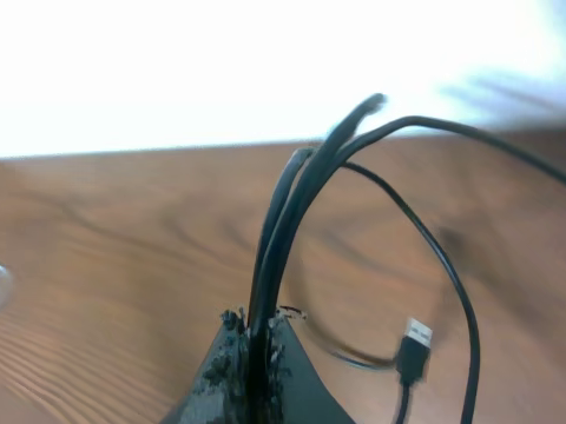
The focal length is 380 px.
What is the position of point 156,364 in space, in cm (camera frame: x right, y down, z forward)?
(-13.3, 16.0, 38.9)

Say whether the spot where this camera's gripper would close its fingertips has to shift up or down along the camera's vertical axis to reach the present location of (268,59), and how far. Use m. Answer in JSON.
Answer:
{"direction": "up", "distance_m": 0.149}

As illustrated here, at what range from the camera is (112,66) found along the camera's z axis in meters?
0.33

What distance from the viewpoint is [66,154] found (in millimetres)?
578

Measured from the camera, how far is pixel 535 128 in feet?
1.04

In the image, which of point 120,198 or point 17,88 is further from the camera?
point 120,198

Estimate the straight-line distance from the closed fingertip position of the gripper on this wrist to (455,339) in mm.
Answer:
249

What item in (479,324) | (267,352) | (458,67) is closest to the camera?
(267,352)

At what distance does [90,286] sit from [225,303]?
205mm

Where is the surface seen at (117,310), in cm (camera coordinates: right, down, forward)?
(-19.5, 11.6, 43.5)

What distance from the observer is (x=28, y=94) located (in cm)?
41.6

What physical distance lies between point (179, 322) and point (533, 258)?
31.7 centimetres

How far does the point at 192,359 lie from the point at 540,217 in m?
0.32

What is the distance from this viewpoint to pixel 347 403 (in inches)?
12.16

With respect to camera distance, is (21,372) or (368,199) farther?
(21,372)

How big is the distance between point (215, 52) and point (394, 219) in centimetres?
20.3

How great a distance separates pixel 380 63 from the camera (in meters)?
0.27

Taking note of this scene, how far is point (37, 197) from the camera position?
57.7 cm

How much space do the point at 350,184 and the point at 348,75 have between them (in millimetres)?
109

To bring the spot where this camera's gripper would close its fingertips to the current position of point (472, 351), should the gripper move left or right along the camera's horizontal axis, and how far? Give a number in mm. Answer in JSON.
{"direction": "right", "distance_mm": 145}

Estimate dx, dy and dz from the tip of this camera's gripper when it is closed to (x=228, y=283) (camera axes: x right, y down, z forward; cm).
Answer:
(-4.7, 3.8, 29.2)

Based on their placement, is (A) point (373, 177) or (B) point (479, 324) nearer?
(B) point (479, 324)

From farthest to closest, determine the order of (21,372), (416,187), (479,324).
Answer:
(21,372)
(416,187)
(479,324)

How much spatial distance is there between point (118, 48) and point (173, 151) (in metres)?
0.18

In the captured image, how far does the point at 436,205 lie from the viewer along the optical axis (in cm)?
33.0

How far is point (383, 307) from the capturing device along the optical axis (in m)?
0.32

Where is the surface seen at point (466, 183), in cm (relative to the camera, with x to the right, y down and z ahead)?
(14.9, -2.4, 32.7)
